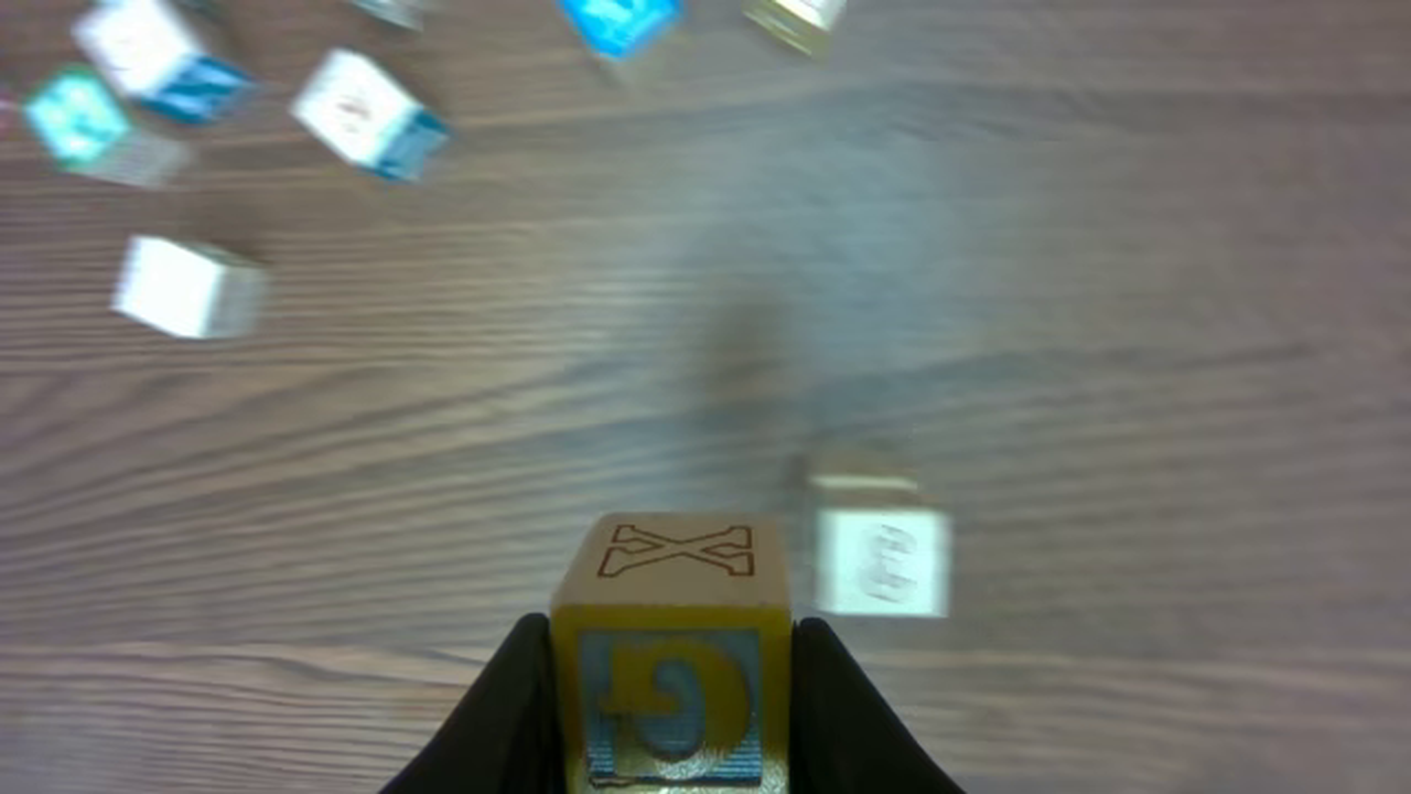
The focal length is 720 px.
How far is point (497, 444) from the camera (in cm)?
29.1
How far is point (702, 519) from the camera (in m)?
0.114
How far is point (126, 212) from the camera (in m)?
0.294
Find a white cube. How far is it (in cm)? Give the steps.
Location: (188, 285)
Edge pixels: (176, 336), (204, 245)
Span in the image = √((204 − 176)² + (336 − 245)²) = 95 px
True span ≈ 3.6 cm
Distance from the camera = focal length × true span / span in the image = 720 × 3.6 / 95 = 27.3 cm
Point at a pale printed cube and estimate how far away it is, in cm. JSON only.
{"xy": [100, 146], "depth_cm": 26.1}
